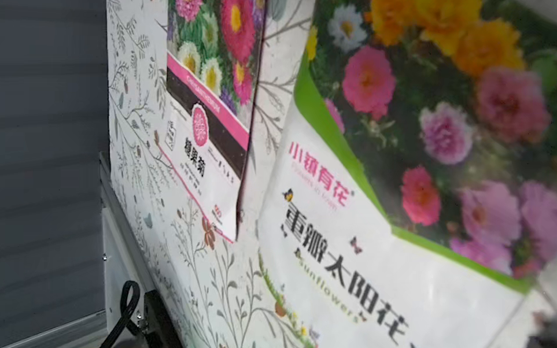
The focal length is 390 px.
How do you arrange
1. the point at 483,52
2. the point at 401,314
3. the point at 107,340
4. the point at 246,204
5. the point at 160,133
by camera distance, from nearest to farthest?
the point at 483,52, the point at 401,314, the point at 246,204, the point at 160,133, the point at 107,340

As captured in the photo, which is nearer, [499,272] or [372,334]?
[499,272]

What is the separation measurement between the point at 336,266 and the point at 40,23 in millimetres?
413

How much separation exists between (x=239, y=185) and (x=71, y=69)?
34.3 centimetres

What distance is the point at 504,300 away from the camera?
0.094 m

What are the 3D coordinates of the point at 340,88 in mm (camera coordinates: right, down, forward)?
(22, -28, 131)

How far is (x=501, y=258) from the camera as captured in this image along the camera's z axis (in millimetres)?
92

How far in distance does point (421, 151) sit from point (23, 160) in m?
0.502

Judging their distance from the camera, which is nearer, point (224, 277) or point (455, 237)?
point (455, 237)

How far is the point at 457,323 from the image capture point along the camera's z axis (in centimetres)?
10.7

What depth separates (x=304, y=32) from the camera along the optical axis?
14.4 centimetres

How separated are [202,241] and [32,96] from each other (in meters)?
0.306

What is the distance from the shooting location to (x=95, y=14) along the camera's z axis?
435mm

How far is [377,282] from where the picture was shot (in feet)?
0.429

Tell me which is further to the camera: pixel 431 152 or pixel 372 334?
pixel 372 334

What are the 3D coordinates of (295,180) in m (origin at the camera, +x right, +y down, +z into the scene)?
(0.008, 0.002, 0.160)

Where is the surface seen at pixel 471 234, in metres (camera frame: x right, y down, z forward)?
(0.052, 0.015, 0.098)

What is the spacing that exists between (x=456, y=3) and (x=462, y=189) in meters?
0.045

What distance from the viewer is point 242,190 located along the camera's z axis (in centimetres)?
20.8

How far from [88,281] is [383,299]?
1.960 feet

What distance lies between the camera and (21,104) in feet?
1.497

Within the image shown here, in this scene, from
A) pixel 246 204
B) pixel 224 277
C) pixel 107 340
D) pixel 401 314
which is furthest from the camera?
pixel 107 340

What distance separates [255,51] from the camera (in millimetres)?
171
